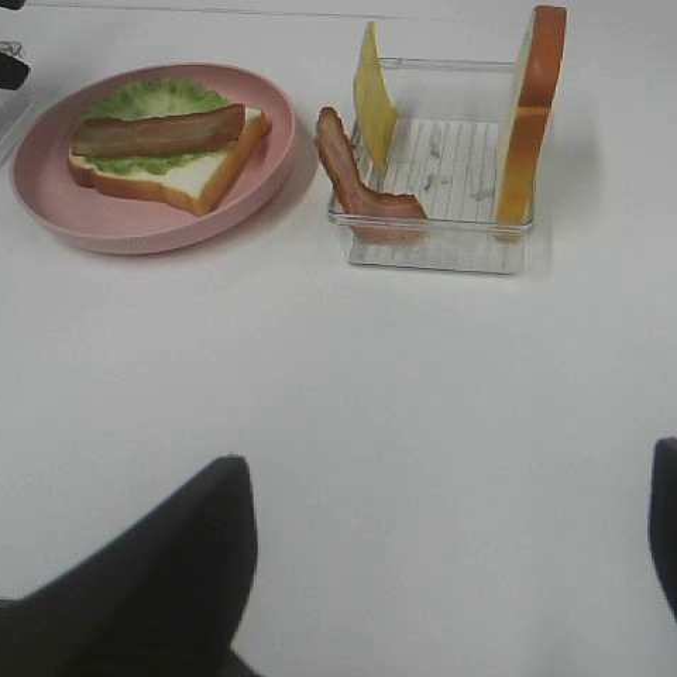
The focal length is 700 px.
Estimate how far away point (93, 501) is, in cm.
37.7
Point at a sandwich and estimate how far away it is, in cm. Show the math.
Location: (167, 140)
Edge pixels: (84, 113), (240, 171)
Apparent size = √((240 − 84)² + (171 − 113)²) = 166 px
Actual size ≈ 13.4 cm
Depth = focal length × actual size ÷ apparent size = 700 × 13.4 ÷ 166 = 56.5 cm
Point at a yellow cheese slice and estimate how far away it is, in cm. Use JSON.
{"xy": [377, 113], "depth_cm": 53.6}
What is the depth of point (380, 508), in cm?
37.0
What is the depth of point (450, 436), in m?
0.396
